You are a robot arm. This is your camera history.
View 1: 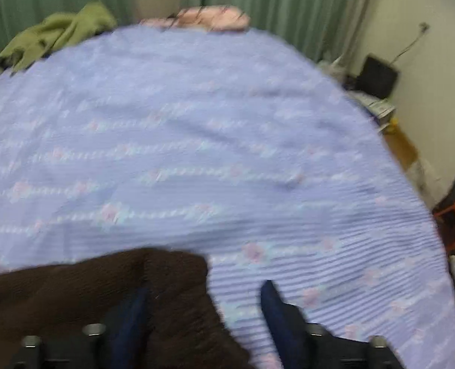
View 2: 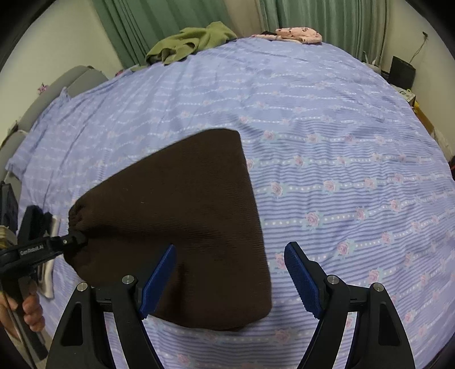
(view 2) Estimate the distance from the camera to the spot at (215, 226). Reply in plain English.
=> The spot at (215, 226) sits about 16.4 cm away.
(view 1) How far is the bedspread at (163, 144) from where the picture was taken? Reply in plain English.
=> Its depth is about 27.3 cm.
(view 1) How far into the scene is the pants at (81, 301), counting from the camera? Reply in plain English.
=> The depth is 12.5 cm.
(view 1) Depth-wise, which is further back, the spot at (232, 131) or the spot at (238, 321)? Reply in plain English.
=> The spot at (232, 131) is farther.
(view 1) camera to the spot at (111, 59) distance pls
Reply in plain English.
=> The depth is 48.0 cm.
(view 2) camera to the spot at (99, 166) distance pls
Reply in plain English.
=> Roughly 37.8 cm from the viewpoint.
